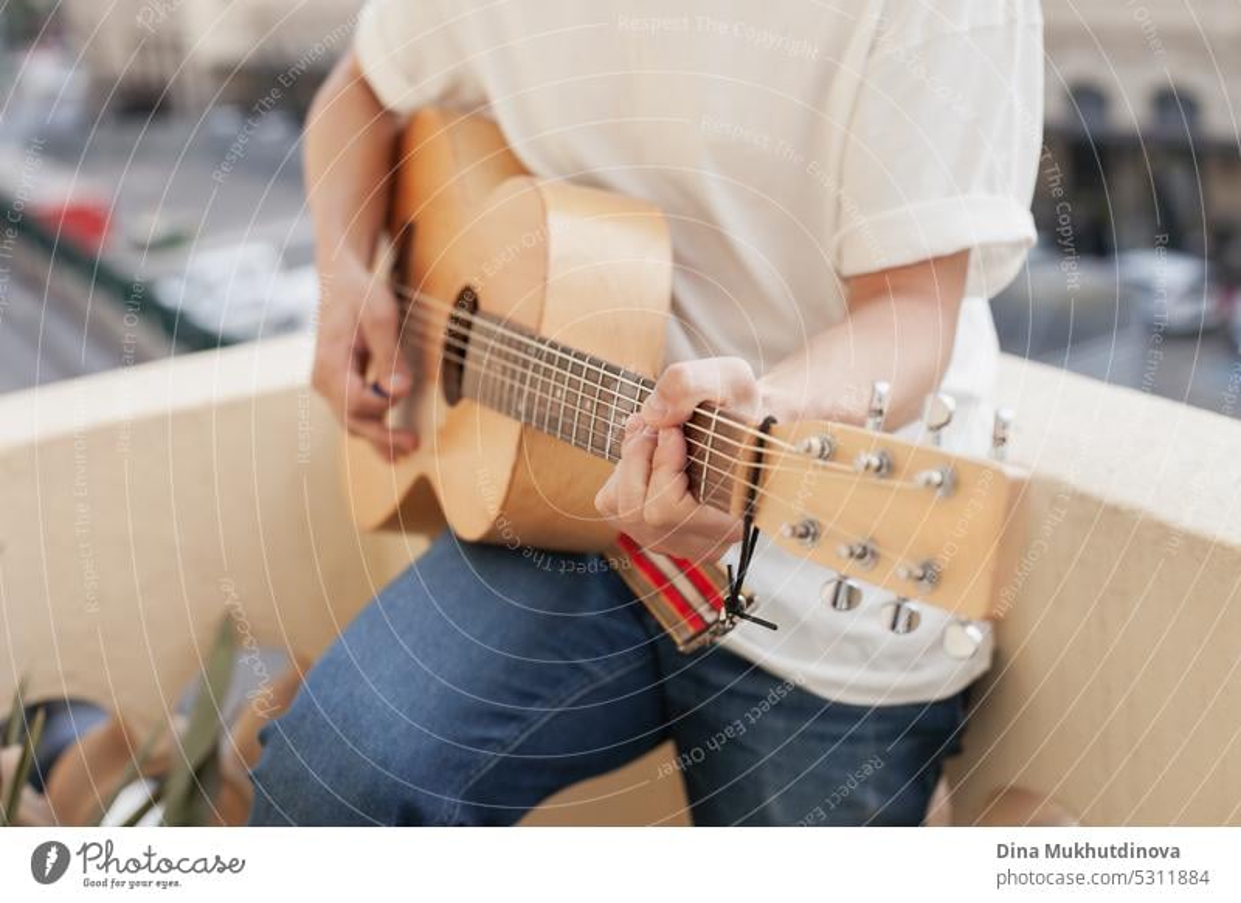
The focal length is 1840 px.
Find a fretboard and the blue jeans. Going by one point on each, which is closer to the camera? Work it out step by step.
Fretboard: at (590, 402), depth ≈ 161.7 cm
Blue jeans: at (568, 708), depth ≈ 182.7 cm
Compare the depths: 161.7 < 182.7
Closer: fretboard
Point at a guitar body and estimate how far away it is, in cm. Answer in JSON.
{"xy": [515, 286], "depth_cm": 175.3}
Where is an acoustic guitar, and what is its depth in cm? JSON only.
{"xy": [591, 360], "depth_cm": 162.4}
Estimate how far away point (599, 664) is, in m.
1.83
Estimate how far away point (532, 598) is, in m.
1.83
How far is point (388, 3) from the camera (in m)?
1.97
